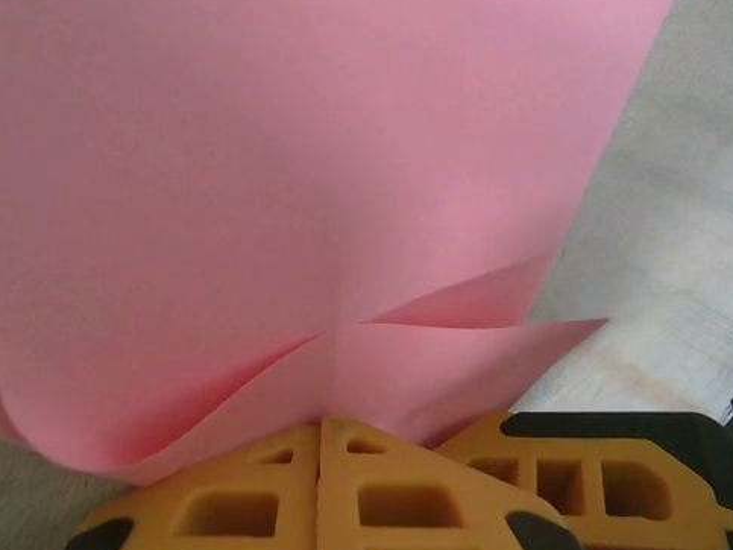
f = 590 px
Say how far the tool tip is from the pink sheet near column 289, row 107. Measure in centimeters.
Looks like 5.7 cm.
